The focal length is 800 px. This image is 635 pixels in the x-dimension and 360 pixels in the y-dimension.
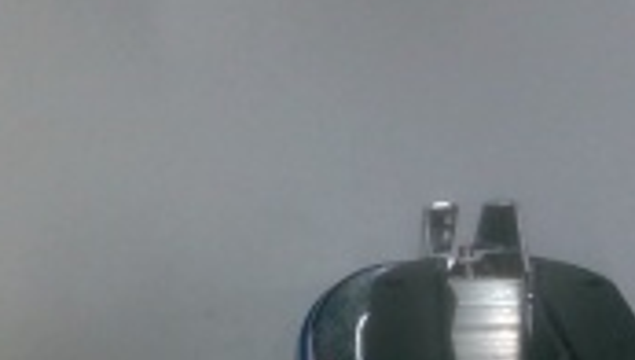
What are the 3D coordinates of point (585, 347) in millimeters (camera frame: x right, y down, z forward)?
(28, 17, 79)

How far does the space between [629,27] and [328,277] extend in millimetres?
100

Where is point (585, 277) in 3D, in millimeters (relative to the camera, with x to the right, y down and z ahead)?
(33, 12, 95)

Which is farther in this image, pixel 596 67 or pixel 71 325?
pixel 596 67

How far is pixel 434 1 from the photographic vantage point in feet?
0.665

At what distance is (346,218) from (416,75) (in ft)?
0.140

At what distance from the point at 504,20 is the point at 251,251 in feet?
0.285

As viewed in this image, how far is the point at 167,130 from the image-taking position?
184mm

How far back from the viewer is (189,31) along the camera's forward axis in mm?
202

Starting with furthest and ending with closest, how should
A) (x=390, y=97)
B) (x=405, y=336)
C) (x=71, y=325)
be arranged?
(x=390, y=97)
(x=71, y=325)
(x=405, y=336)

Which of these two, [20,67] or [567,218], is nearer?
[567,218]

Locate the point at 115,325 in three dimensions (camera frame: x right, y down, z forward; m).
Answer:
(-0.039, 0.028, 0.157)

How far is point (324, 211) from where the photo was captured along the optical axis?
0.555ft

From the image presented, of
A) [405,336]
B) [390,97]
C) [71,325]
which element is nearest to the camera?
[405,336]

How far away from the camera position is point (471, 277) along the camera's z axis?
0.310 feet

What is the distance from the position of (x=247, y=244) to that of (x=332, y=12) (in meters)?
0.067

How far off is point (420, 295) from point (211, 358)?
2.77 inches

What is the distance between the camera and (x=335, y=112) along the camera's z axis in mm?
185

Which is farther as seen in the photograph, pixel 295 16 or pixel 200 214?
pixel 295 16

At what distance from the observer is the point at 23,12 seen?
20.9cm

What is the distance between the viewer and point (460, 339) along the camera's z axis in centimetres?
9.1

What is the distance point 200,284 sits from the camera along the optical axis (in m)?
0.161

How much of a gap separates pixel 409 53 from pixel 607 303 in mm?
115
